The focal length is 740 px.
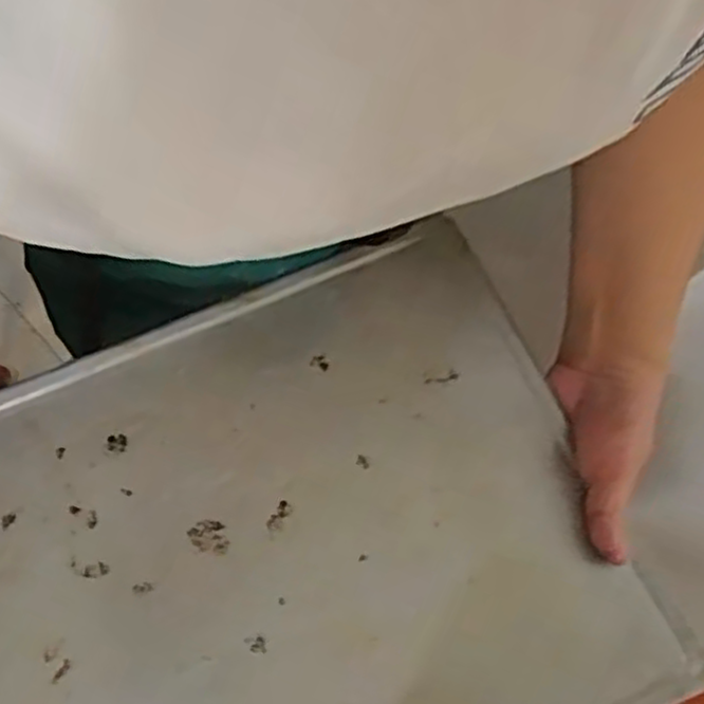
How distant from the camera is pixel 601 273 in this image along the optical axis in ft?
1.63

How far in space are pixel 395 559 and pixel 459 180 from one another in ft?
0.79

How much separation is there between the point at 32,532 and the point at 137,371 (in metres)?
0.12

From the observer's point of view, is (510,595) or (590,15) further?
(510,595)

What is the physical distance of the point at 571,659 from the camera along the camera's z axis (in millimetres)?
447

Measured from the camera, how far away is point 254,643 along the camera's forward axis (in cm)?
41.0

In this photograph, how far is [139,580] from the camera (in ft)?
1.34

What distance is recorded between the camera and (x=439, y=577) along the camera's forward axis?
0.45m

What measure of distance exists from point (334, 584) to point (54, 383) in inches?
8.36

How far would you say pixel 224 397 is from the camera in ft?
1.53

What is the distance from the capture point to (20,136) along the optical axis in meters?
0.19

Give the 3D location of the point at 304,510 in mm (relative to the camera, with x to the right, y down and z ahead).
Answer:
(-30, 98, 450)

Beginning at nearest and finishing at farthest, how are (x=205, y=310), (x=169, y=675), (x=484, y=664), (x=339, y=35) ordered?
1. (x=339, y=35)
2. (x=169, y=675)
3. (x=484, y=664)
4. (x=205, y=310)

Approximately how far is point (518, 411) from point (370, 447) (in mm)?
95

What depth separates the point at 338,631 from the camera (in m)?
0.42

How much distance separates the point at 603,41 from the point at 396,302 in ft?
0.88

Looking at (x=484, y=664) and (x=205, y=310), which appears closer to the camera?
(x=484, y=664)

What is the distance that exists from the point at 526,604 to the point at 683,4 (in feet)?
1.03

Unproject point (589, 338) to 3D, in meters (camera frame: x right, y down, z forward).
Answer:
(0.135, -0.001, 0.507)

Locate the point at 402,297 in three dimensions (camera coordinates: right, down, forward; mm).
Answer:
(26, -30, 514)

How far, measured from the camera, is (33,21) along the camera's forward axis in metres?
0.17

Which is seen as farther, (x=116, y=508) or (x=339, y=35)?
(x=116, y=508)

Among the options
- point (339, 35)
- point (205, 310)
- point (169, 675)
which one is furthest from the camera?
point (205, 310)
